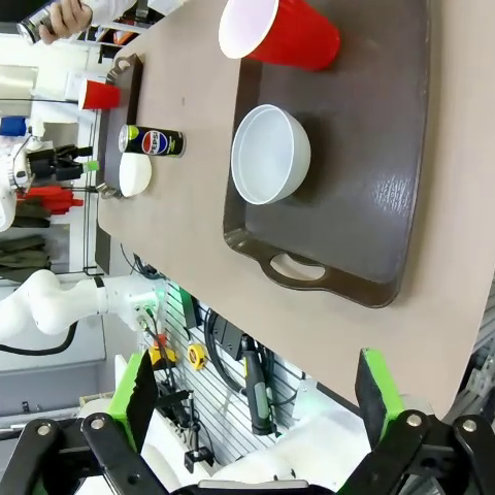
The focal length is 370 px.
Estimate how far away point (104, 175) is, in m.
1.119
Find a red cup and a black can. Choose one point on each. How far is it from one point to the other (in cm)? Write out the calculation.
Red cup: pixel (273, 31), depth ≈ 29.9 cm
Black can: pixel (136, 139), depth ≈ 61.4 cm
Difference across the image ≈ 21.7 cm
Depth difference = 61.4 − 29.9 = 31.5 cm
Distance = √(difference across the image² + depth difference²) = √(21.7² + 31.5²) = 38.3 cm
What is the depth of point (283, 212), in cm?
46.3
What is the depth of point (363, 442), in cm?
51.8
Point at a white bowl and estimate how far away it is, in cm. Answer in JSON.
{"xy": [271, 154], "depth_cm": 45.2}
